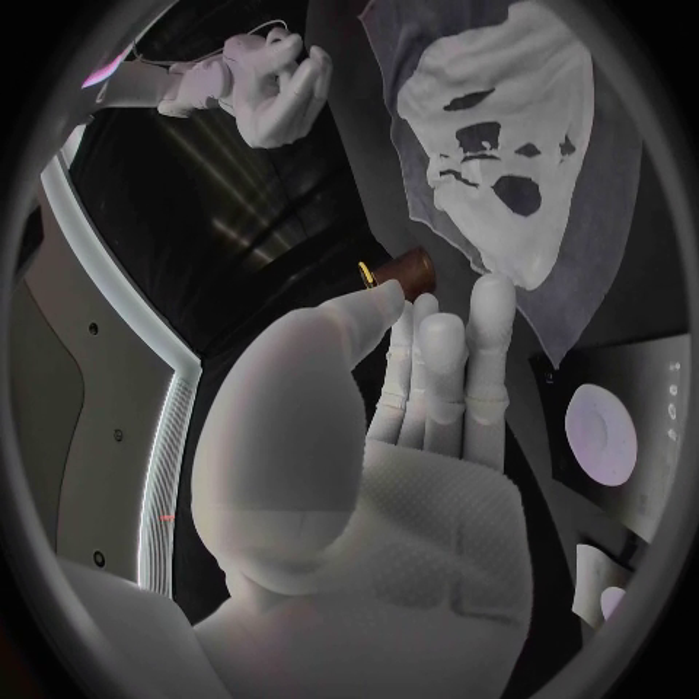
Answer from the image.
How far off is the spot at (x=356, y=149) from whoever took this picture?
Approximately 0.388 m.
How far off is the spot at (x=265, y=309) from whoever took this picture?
Approximately 1.371 m.
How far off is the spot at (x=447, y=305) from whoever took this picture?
Approximately 0.348 m.
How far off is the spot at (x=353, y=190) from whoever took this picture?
Approximately 1.024 m.
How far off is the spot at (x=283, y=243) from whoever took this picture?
Approximately 1.164 m.
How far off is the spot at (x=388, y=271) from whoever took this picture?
Approximately 0.359 m.
